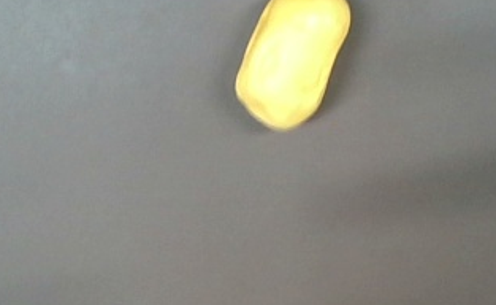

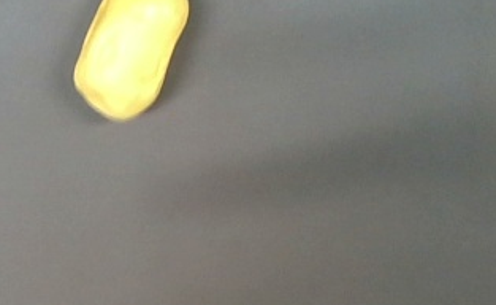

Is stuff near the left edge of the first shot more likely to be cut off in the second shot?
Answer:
yes
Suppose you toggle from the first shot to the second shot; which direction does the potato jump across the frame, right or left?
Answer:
left
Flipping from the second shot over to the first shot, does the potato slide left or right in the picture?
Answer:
right
